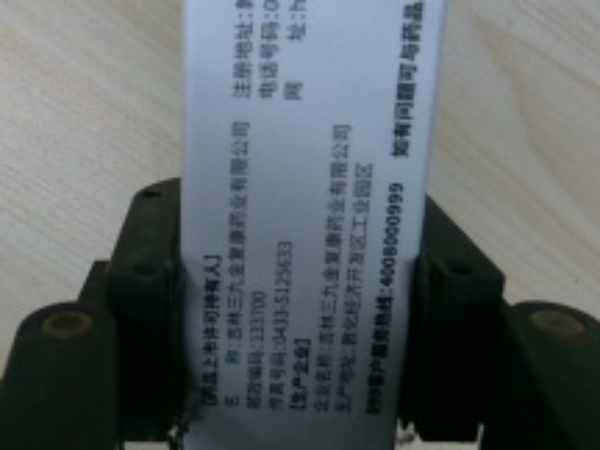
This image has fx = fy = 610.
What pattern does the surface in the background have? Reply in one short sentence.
It has a pale wood-grain pattern.

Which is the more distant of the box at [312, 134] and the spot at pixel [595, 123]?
spot at pixel [595, 123]

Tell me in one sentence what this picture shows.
A black gripper is holding a white box covered with lines of dark Chinese text, with a light wooden-looking surface behind it.

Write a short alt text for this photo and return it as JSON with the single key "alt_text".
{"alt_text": "A white box with printed Chinese text held between two black gripper jaws above a light wood-grain surface"}

